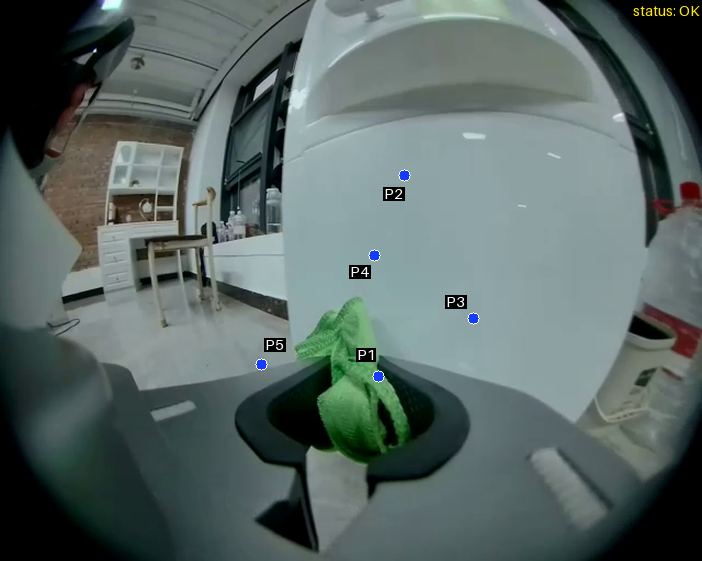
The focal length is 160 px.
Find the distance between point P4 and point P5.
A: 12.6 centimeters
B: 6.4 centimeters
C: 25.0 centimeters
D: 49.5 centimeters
D
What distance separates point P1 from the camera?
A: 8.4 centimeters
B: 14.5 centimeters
A
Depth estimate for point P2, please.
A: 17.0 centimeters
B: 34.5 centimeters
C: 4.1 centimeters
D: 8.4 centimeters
D
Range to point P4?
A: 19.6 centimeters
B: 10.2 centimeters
B
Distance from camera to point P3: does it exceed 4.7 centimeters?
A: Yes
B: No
A
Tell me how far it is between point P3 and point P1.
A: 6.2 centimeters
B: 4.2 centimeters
A
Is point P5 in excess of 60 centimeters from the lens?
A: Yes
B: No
B
